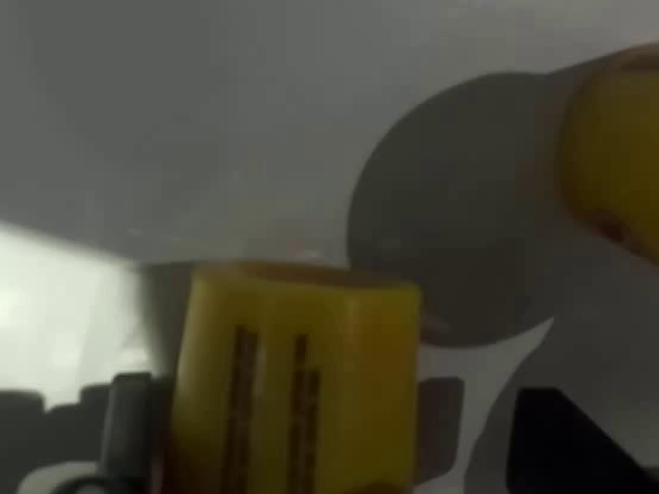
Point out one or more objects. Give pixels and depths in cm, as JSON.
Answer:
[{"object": "red-lidded cup", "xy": [297, 389], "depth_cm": 12.9}]

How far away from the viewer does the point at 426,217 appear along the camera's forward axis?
0.568 feet

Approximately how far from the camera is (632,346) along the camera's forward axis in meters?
0.194

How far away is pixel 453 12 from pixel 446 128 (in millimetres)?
20

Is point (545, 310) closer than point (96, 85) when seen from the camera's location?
No

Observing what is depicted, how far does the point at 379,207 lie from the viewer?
170 millimetres

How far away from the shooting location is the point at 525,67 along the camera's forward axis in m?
0.171

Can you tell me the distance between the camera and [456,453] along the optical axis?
7.43 inches

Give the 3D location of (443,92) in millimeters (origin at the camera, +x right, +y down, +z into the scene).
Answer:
(20, -28, 168)

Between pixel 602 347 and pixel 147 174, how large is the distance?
101mm

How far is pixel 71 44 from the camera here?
0.146 m

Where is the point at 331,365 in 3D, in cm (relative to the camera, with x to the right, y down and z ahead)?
(0.0, 1.7, 12.9)

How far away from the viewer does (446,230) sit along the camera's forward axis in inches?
6.88

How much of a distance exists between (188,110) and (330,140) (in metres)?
0.027

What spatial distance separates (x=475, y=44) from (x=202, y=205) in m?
0.056

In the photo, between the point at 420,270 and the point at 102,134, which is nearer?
the point at 102,134

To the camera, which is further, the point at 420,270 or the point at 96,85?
the point at 420,270

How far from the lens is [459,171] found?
0.173 metres
